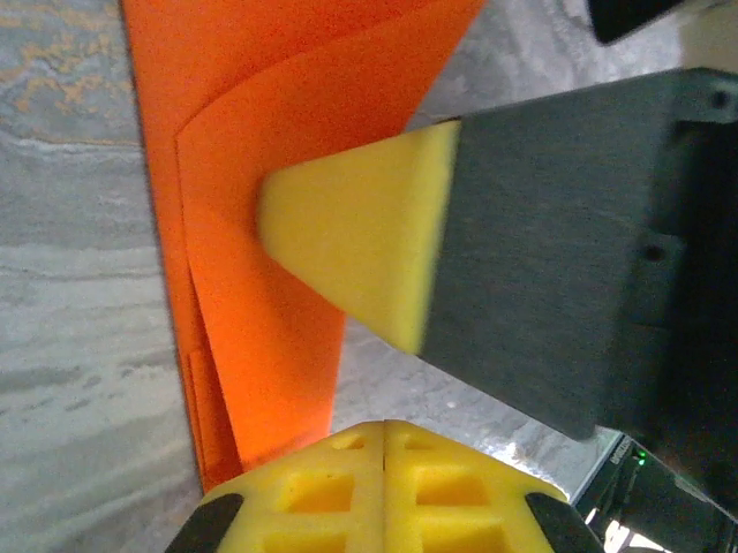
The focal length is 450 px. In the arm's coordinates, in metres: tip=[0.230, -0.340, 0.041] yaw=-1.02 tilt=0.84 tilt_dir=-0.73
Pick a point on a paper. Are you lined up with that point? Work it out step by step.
Paper: at (266, 346)
Going straight down, the gripper lands at: (307, 406)
Gap right in the image: about -0.011 m
Gap up in the image: about 0.018 m
Image right, in the arm's axes = (cos(yaw), sin(yaw)) = (cos(-1.02), sin(-1.02)) = (0.523, -0.852)
Image up, in the arm's axes = (-sin(yaw), cos(yaw)) = (0.852, 0.523)
Move = gap right * image right + gap up * image up = -0.011 * (0.523, -0.852) + 0.018 * (0.852, 0.523) = (0.010, 0.019) m
Goal = tip + move = (0.230, -0.340) + (0.010, 0.019) = (0.240, -0.321) m
Distance to move = sqrt(0.010^2 + 0.019^2) = 0.021 m
Lined up (within 0.02 m)? 0.021 >= 0.02, so no
